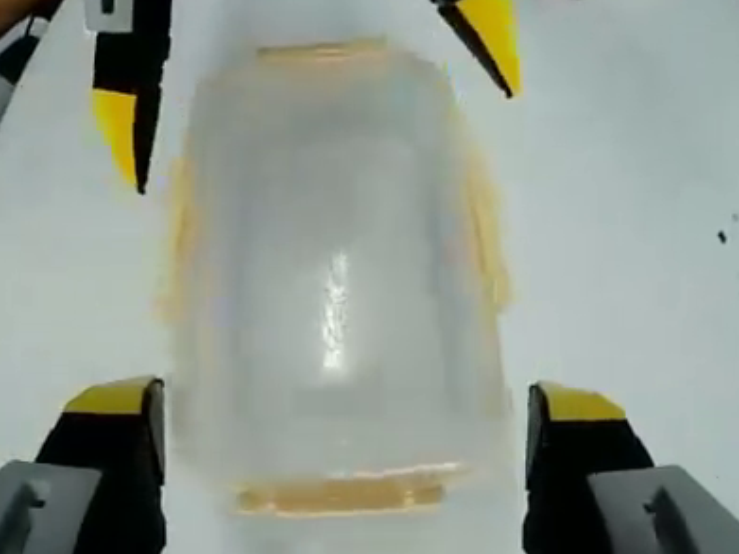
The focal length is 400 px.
Distance of point (118, 259) from the lens in inches? A rough figure will do.
Answer: Roughly 8 in.
Distance of the container at (335, 301) from the lens in inches? A rough figure will do.
Answer: Roughly 8 in.
Distance of point (44, 69) from the lens in inches? A rough figure will do.
Answer: Roughly 10 in.
Distance of point (193, 86) from the lens in inches? A rough figure will do.
Answer: Roughly 9 in.
Distance of point (284, 42) from the lens in inches? A rough figure will do.
Answer: Roughly 10 in.
Distance of point (429, 108) from the lens in inches? A rough figure will do.
Answer: Roughly 9 in.
Let me know the depth of point (261, 65). Give it in inches. A rough figure will do.
Answer: Depth: 10 in.
